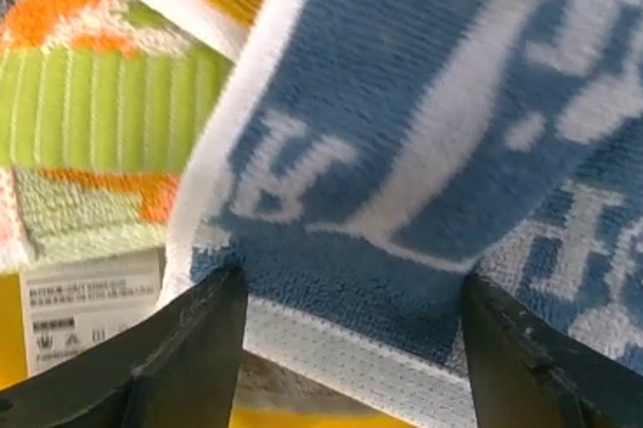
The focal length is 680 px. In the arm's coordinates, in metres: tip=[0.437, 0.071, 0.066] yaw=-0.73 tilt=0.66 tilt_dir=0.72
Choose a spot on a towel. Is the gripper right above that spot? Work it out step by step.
Towel: pixel (573, 51)
Where the gripper would land: (352, 295)
Gap right in the picture: about 0.033 m
Gap up in the picture: about 0.052 m
Picture right, in the arm's axes = (cos(yaw), sin(yaw)) = (cos(-0.73), sin(-0.73)) = (0.745, -0.667)
Picture up, in the arm's axes = (-sin(yaw), cos(yaw)) = (0.667, 0.745)
Move = gap right * picture right + gap up * picture up = 0.033 * (0.745, -0.667) + 0.052 * (0.667, 0.745) = (0.059, 0.017) m
Goal = tip + move = (0.437, 0.071) + (0.059, 0.017) = (0.496, 0.088) m
Distance to move = sqrt(0.059^2 + 0.017^2) = 0.061 m
Lined up (within 0.02 m)? 0.061 >= 0.02, so no
